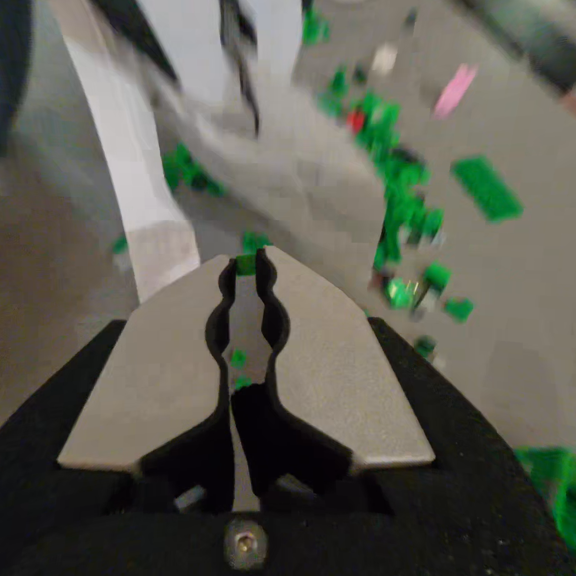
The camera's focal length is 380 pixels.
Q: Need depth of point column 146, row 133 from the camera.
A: approximately 15.9 cm
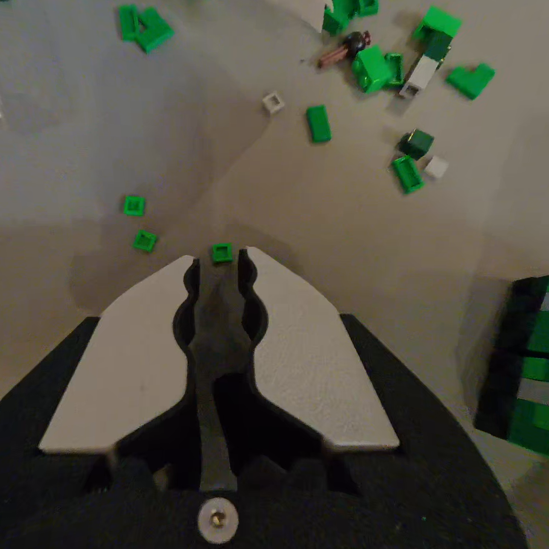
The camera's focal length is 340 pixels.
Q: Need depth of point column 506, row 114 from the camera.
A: approximately 18.1 cm
